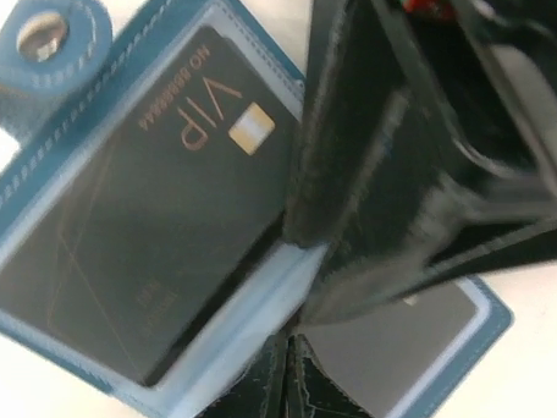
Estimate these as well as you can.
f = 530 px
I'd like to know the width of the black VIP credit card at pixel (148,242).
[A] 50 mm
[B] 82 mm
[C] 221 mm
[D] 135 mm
A
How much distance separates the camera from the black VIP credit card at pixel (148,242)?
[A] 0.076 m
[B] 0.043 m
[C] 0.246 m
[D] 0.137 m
D
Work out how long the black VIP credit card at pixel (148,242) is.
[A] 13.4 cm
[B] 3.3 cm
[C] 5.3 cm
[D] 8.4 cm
D
